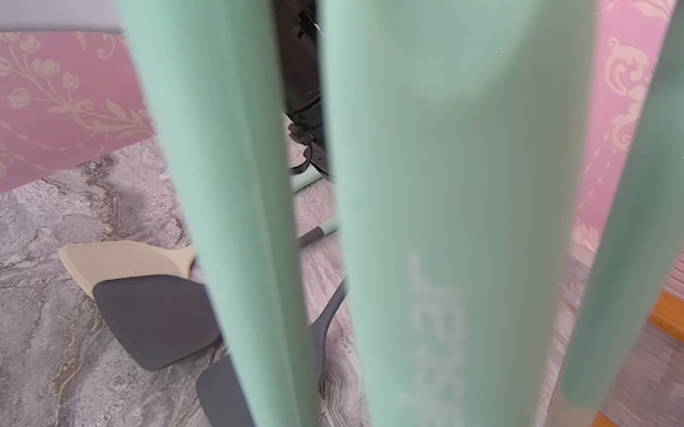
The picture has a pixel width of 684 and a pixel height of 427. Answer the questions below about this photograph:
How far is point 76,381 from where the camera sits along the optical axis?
1.575ft

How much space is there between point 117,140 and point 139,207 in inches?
7.68

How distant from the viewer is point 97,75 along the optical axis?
0.726m

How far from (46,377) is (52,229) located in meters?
0.181

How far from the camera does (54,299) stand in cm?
54.3

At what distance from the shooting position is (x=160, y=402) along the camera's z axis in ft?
1.507

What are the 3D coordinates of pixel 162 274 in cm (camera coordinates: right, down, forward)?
(-15.9, 5.0, 53.2)

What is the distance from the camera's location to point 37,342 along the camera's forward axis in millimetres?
510

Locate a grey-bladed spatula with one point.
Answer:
(454, 195)

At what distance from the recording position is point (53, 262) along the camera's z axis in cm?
57.9

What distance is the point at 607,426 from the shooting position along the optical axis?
15.06 inches

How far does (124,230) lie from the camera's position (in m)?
0.609

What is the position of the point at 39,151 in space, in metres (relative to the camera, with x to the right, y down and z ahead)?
(-0.366, -0.078, 0.733)

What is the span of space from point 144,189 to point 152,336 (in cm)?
24.2
